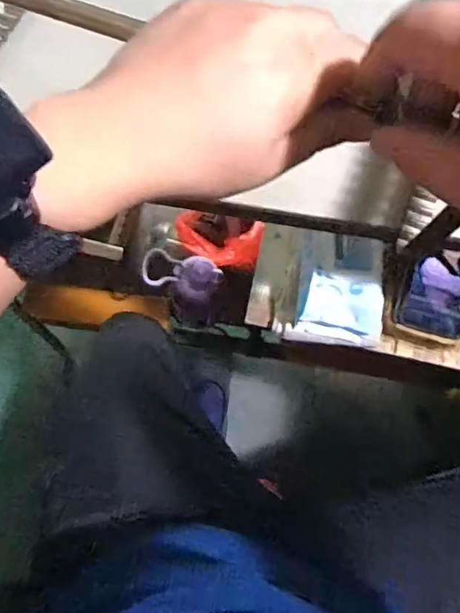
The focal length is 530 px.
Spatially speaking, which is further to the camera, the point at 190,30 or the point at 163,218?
the point at 163,218

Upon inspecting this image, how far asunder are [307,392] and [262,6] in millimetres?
992

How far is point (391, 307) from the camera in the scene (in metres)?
0.638

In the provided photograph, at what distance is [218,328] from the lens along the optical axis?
904mm

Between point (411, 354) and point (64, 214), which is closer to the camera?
point (64, 214)

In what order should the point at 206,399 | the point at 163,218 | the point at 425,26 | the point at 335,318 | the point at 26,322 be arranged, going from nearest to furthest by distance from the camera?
the point at 425,26 < the point at 335,318 < the point at 26,322 < the point at 163,218 < the point at 206,399

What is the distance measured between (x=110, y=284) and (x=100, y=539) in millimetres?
452

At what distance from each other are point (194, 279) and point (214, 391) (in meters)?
0.359

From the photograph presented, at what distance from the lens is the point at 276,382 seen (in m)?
1.140

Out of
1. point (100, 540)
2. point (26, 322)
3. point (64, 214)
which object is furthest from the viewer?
point (26, 322)

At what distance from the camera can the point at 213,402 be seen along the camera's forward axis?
1.035 m

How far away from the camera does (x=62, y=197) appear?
201mm

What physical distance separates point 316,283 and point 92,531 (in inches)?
13.80

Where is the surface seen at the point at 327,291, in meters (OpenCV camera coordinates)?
(0.109, -0.018, 0.597)

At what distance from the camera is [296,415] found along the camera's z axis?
1.143 metres

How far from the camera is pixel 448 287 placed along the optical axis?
62.4cm

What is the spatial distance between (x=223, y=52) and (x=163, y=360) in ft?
1.863

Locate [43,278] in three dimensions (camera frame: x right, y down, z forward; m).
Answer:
(-0.298, -0.046, 0.823)

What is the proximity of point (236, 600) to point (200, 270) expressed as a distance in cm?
47.3

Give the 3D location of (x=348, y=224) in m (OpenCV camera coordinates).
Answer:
(0.098, -0.069, 0.438)

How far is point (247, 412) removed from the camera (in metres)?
1.127

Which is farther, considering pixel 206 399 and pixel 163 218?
pixel 206 399

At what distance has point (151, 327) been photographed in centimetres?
73.6
